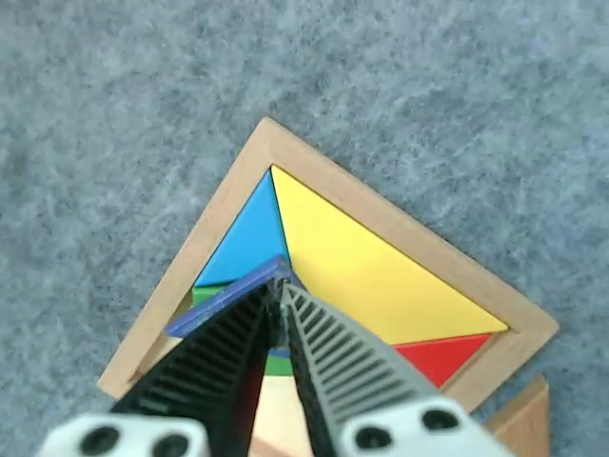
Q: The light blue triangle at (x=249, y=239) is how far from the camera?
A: Approx. 5.5 inches
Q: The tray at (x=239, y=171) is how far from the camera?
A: Approx. 5.2 inches
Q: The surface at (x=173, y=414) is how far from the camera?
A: Approx. 3.1 inches
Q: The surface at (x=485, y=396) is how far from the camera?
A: Approx. 6.2 inches
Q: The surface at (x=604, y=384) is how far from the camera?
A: Approx. 6.3 inches
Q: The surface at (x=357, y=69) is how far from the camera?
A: Approx. 5.1 inches
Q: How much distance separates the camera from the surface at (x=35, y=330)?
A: Approx. 6.6 inches
